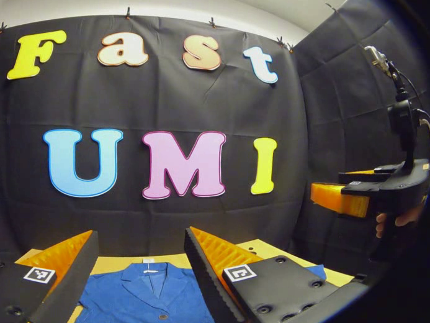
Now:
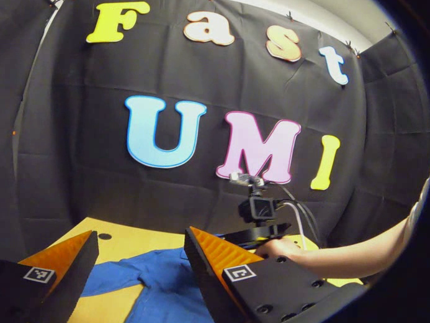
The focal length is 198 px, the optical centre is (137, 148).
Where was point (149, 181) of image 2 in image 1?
[79, 210]
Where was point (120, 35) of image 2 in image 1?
[37, 69]
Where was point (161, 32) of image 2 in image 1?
[75, 61]
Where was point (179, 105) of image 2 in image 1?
[95, 134]
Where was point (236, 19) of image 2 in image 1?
[151, 36]
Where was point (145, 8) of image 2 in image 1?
[62, 37]
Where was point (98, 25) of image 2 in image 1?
[18, 60]
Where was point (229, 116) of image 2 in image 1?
[147, 138]
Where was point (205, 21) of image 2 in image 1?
[120, 43]
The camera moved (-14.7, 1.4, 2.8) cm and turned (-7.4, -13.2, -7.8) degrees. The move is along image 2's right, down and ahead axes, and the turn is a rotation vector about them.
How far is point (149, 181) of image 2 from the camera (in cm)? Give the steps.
Same point in image 1: (79, 210)
Lens distortion: too large to triangulate
Depth by eye ≈ 83.5 cm
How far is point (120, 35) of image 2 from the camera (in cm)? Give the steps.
Same point in image 1: (37, 69)
Lens distortion: too large to triangulate
Depth by eye ≈ 81.0 cm
